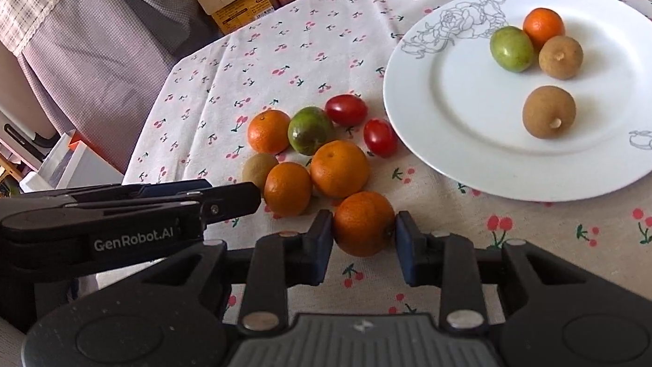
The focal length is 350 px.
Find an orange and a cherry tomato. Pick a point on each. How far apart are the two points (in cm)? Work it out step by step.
Orange: pixel (365, 218), depth ~ 13.5 cm
Cherry tomato: pixel (381, 140), depth ~ 19.8 cm
Difference in the image plane ~ 3.2 cm
Depth difference = 19.8 - 13.5 = 6.3 cm
Distance = sqrt(difference in the image plane**2 + depth difference**2) = sqrt(3.2**2 + 6.3**2) = 7.1 cm
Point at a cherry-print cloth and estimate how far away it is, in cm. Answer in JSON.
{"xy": [274, 55], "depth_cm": 34.2}
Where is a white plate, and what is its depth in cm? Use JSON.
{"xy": [454, 106], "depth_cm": 20.7}
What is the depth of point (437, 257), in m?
0.094
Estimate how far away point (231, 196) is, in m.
0.170
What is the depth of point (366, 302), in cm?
15.1
